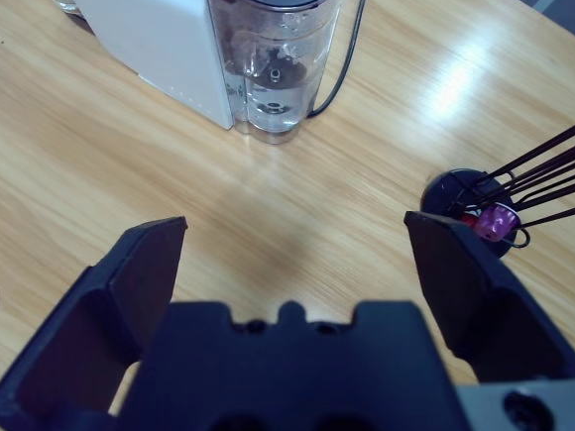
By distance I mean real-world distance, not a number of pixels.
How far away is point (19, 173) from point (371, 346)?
15.91 inches

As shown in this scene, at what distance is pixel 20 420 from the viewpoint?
0.04 meters

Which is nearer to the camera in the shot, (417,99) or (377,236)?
(377,236)

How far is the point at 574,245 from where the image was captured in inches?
13.25

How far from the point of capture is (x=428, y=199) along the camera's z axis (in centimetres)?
32.6

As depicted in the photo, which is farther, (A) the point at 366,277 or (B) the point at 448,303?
(A) the point at 366,277

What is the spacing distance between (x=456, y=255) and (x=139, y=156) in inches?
13.04

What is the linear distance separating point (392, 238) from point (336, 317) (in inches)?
4.18

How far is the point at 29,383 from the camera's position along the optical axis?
0.164ft

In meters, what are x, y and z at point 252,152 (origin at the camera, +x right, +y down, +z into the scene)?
(-0.040, -0.072, 0.339)

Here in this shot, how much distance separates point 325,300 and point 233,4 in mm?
255

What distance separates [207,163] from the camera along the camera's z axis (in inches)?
13.04

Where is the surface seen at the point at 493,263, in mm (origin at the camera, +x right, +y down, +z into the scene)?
(54, 13, 76)

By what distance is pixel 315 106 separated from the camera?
0.36 meters

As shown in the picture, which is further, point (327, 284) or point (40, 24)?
point (40, 24)

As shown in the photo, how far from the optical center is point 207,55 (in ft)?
0.78

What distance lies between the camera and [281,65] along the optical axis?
229 millimetres
